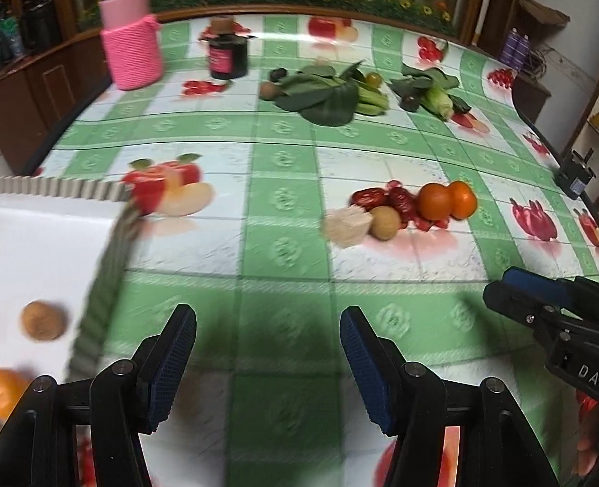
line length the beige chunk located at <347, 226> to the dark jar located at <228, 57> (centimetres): 30
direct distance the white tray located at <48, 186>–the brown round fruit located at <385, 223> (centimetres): 26
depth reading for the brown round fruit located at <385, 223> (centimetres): 20
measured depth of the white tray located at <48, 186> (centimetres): 16
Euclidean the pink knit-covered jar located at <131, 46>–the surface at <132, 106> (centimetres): 9
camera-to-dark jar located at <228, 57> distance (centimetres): 32
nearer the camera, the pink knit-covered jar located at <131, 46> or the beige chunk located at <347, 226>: beige chunk
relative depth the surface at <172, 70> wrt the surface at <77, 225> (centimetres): 19
